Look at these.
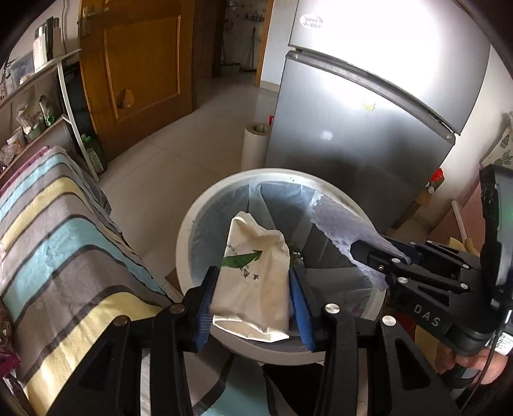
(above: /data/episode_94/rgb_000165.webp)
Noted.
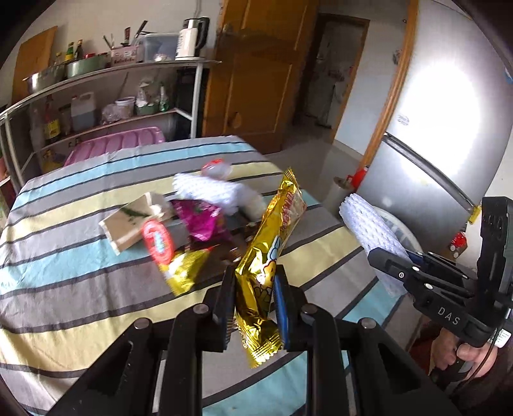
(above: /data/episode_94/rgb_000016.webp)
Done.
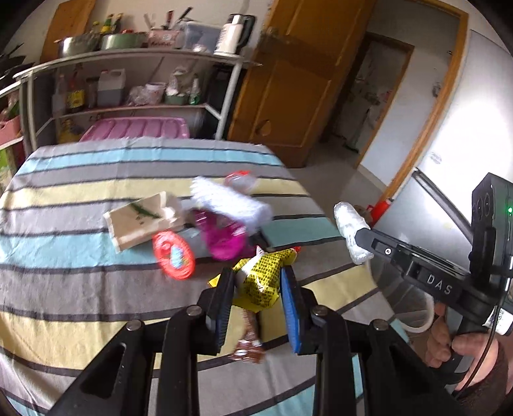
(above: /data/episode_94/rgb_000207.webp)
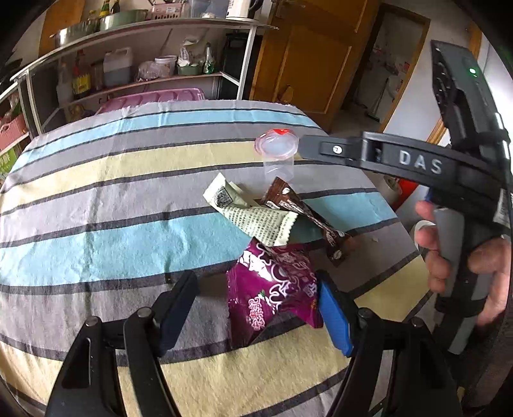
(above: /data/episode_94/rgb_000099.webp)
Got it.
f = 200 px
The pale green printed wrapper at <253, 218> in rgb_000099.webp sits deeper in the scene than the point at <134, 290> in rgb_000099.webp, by 4.0 cm.
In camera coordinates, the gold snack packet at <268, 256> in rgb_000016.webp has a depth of 11.3 cm.
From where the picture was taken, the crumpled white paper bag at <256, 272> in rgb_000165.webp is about 11.5 cm away.
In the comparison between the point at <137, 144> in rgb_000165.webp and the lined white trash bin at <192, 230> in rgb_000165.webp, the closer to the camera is the lined white trash bin at <192, 230> in rgb_000165.webp.
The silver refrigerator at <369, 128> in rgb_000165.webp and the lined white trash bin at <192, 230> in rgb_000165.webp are 45.1 cm apart.
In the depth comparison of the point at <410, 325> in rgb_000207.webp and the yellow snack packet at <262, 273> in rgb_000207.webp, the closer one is the yellow snack packet at <262, 273> in rgb_000207.webp.
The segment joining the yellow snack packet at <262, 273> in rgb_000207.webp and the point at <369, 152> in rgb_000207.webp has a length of 266.8 cm.
